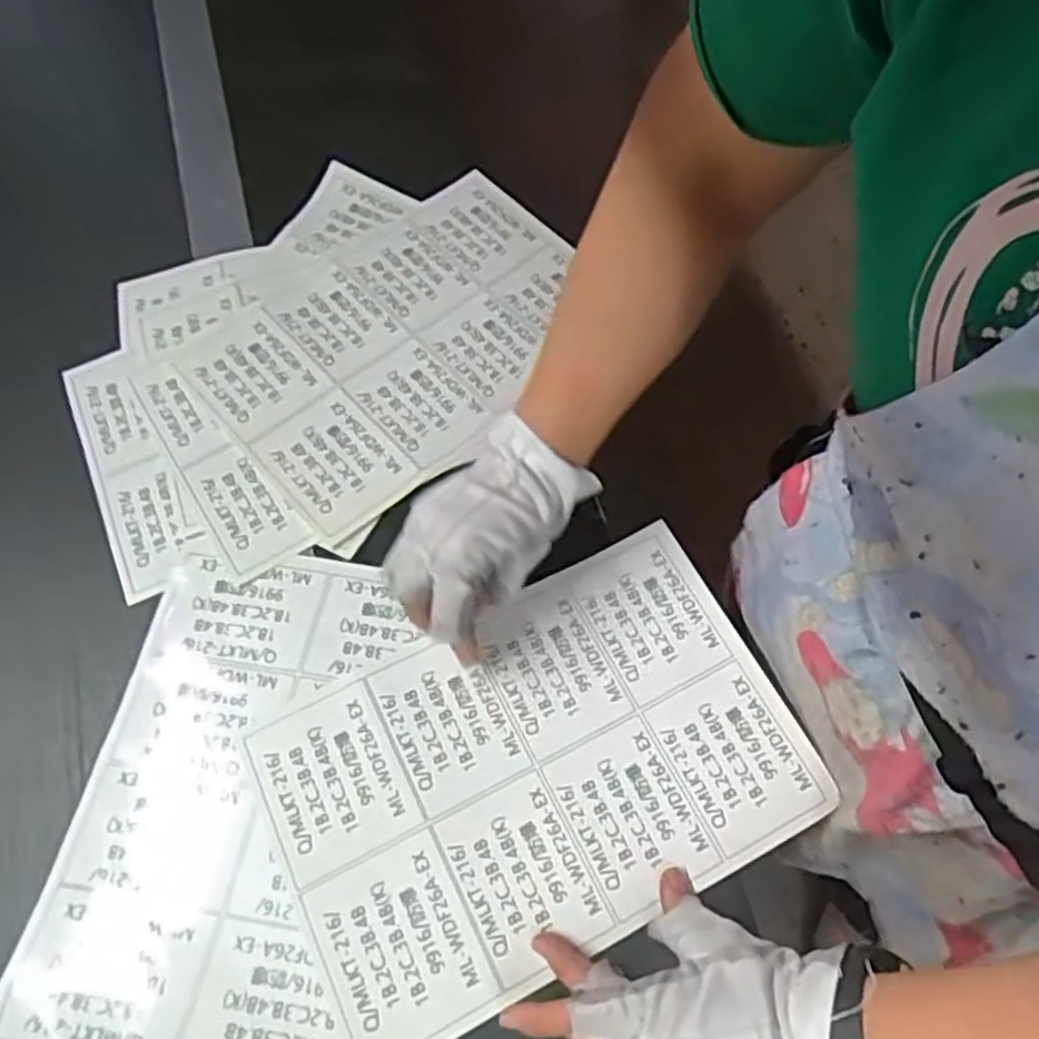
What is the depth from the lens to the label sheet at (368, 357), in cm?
60.9
